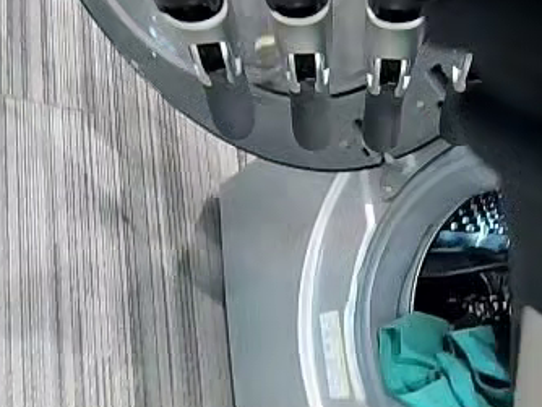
Give the depth of the spot at pixel [252, 329] relative to the camera. (Unit: millimetres) Roughly is fine. -> 668
Check: the spot at pixel [299, 182] nearer than 1000 millimeters to camera? -> Yes.
How far does the camera sit from the spot at pixel [185, 206], in millimetres? Roughly is fine. -> 766
which one closer to camera, the spot at pixel [4, 266] or the spot at pixel [349, 263]? -> spot at pixel [349, 263]
Is the camera more than 200 millimeters away from the spot at pixel [291, 266]? -> Yes.
400 millimeters — is the spot at pixel [18, 99] closer than that to the camera? -> No.
